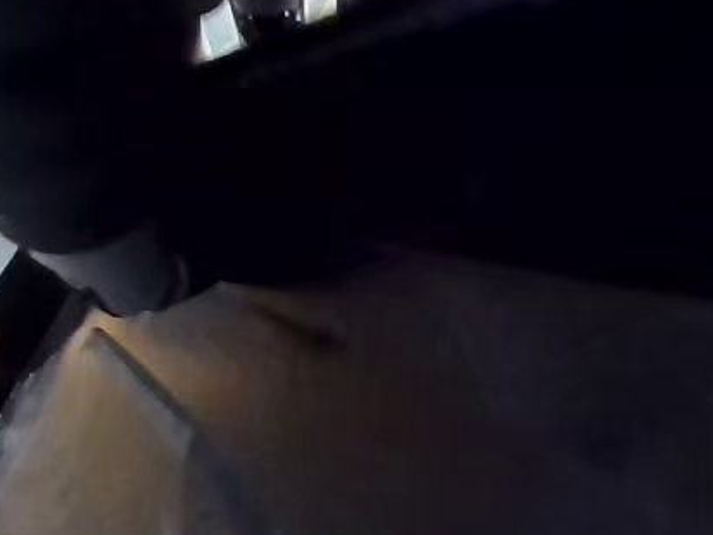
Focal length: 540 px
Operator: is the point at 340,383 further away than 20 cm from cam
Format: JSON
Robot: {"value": false}
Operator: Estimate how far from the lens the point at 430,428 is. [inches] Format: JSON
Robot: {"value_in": 3.0}
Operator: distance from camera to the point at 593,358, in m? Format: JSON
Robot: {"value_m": 0.068}
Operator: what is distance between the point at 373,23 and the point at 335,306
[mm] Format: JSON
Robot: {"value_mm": 43}
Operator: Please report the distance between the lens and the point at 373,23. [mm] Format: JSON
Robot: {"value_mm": 67}
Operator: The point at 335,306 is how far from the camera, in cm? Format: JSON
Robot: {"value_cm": 9.1}
